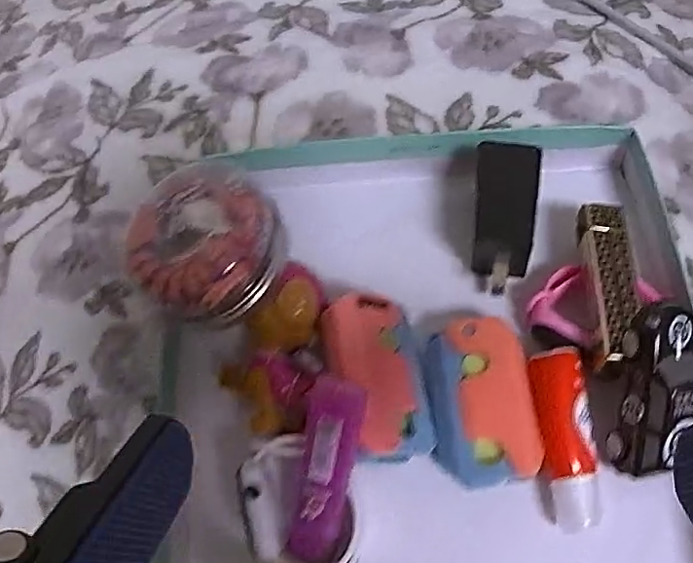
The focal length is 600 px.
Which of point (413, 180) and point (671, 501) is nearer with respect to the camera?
point (671, 501)

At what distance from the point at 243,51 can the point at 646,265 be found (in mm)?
291

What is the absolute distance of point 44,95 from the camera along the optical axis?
0.396 metres

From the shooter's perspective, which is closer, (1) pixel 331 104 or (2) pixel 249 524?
(2) pixel 249 524

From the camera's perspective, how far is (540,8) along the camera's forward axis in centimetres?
37.5

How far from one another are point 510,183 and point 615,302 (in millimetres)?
71

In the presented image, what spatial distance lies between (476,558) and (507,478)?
38 mm

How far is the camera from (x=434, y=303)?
0.915 feet

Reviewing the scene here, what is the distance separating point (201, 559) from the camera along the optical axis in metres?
0.238

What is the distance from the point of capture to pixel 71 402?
0.285m

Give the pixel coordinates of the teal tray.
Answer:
(180, 543)

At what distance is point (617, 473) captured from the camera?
0.751 feet

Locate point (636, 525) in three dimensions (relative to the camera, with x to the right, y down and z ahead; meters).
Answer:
(0.118, 0.105, 0.217)

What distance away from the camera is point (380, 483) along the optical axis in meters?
0.244

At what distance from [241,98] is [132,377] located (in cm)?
18.5

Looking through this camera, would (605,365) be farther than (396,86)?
No

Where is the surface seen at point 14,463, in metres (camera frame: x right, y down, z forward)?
(-0.178, 0.096, 0.272)

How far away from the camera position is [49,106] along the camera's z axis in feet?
1.290
